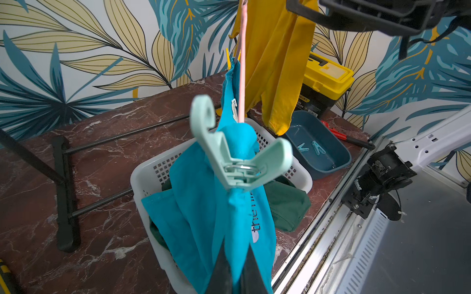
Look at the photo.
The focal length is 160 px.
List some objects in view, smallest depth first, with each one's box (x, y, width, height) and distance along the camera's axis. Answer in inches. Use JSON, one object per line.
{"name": "dark green cloth", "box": [149, 176, 162, 74], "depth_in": 12.8}
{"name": "black metal drying rack", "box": [0, 115, 189, 137], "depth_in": 13.1}
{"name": "white plastic laundry basket", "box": [131, 118, 182, 176], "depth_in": 14.7}
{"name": "yellow toolbox", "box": [296, 52, 58, 65], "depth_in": 22.6}
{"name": "red pliers", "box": [321, 121, 55, 29], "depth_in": 24.7}
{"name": "blue plastic basin", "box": [282, 110, 70, 70], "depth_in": 25.7}

